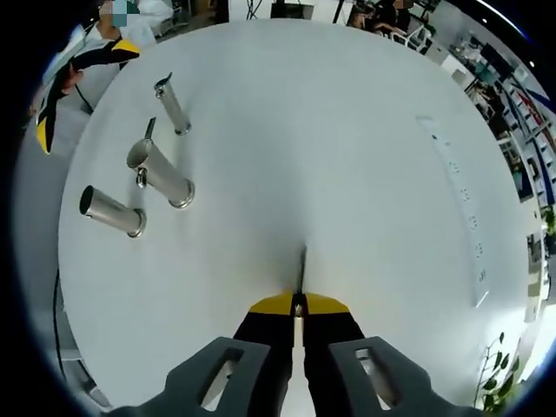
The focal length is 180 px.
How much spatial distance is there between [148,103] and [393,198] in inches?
12.63

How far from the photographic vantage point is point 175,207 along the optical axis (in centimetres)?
13.0

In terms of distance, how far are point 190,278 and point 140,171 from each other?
8.4 cm

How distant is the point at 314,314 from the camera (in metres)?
0.078

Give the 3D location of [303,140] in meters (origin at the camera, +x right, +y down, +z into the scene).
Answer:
(0.013, -0.066, 0.161)

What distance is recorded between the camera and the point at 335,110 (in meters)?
0.178

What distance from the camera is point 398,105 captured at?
0.203m

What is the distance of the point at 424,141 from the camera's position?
0.618 feet

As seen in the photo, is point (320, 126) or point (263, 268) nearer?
point (263, 268)

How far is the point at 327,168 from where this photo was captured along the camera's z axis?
15.5 centimetres

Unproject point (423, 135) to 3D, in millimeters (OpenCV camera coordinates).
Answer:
(189, -109, 192)

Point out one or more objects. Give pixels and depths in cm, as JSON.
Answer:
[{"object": "cotter pin", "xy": [301, 265], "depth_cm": 13.0}]

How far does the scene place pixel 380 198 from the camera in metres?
0.153

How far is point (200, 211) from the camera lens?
133 millimetres

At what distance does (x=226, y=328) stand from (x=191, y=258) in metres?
0.059

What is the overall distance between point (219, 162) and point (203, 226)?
5.6cm

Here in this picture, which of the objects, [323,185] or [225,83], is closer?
[323,185]

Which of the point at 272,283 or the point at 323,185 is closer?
the point at 272,283
